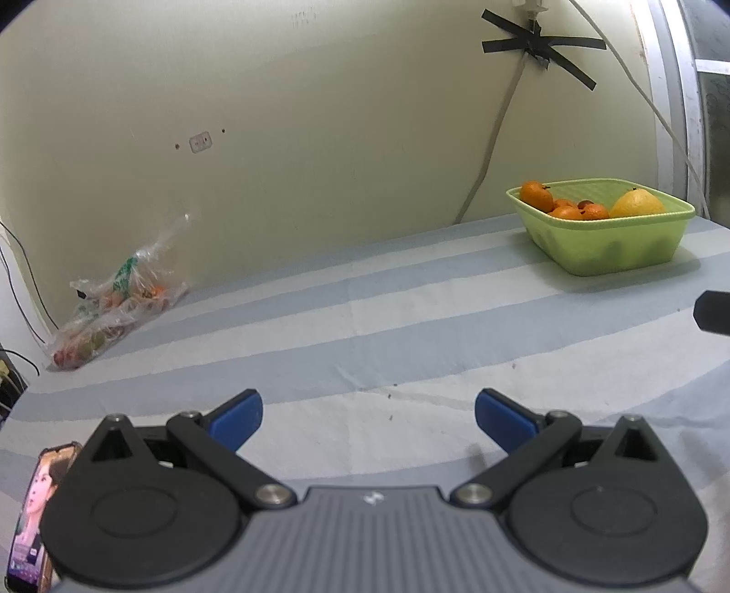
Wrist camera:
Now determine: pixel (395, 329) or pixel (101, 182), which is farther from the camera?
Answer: pixel (101, 182)
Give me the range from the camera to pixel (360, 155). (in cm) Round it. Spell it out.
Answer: forty-three centimetres
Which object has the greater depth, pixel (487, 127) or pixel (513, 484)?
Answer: pixel (487, 127)
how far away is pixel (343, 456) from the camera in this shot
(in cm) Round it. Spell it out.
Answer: seventeen centimetres
